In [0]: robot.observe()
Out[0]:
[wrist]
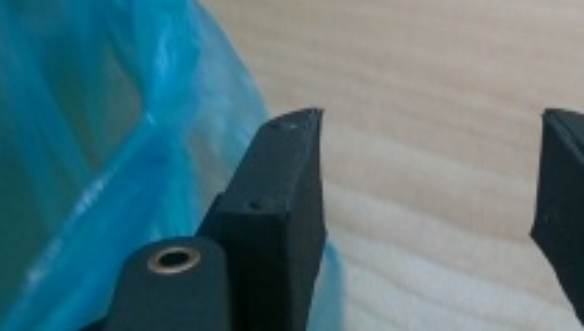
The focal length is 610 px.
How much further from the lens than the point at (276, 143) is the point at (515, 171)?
6.4 centimeters.

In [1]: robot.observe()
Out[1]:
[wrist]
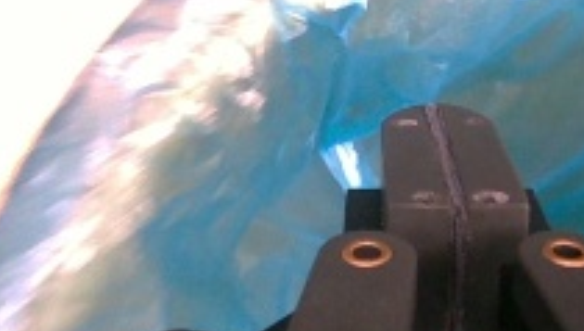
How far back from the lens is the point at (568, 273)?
6.5 centimeters.

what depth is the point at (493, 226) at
7.9 centimeters.

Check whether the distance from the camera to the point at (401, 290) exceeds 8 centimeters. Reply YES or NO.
NO.

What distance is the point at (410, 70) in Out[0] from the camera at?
19.2 centimeters.

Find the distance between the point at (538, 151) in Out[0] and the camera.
16.0 centimeters.

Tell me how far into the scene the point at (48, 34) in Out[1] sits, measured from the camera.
28.2 centimeters.

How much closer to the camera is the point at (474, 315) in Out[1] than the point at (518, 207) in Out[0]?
6.8 centimeters.

